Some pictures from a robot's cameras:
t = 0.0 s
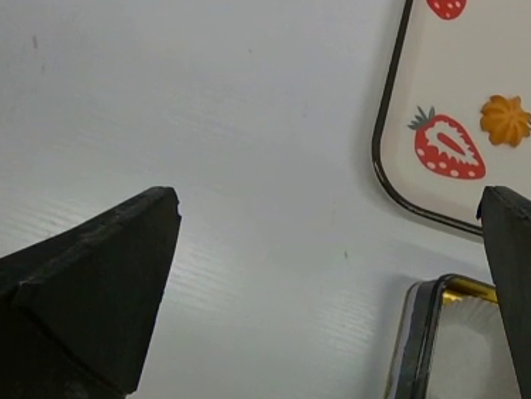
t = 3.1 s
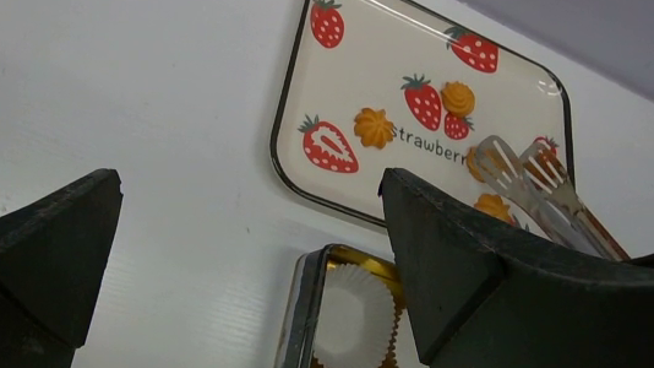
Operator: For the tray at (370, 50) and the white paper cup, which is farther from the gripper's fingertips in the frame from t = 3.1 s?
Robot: The tray.
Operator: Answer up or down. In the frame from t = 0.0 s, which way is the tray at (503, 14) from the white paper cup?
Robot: Up.
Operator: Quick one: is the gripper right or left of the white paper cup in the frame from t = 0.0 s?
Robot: Left.
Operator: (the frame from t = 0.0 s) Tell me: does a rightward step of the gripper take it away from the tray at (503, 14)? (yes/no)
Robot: No.
